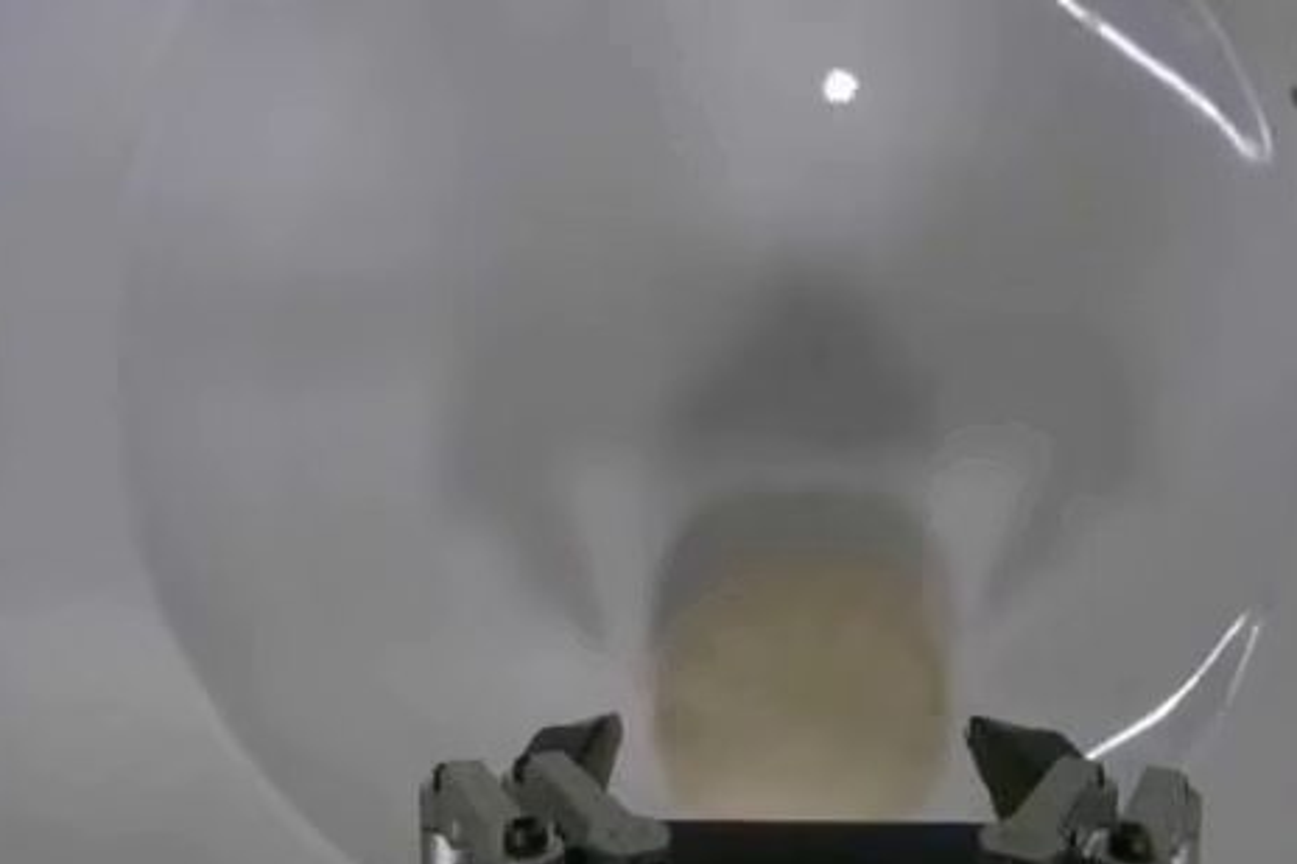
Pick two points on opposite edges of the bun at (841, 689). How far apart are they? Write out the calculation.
Physical span ≈ 7.8 cm
Edge pixels: (658, 689), (943, 689)
Span in the image = 943 − 658 = 285 px
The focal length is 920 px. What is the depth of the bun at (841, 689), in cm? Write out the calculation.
Depth = focal length × physical span ÷ span in the image = 920 × 7.8 ÷ 285 = 25.2 cm
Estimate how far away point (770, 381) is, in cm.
24.3
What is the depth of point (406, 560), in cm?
24.1
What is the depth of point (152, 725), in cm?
23.7
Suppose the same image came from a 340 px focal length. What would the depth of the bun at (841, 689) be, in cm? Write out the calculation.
Depth = focal length × physical span ÷ span in the image = 340 × 7.8 ÷ 285 = 9.3 cm
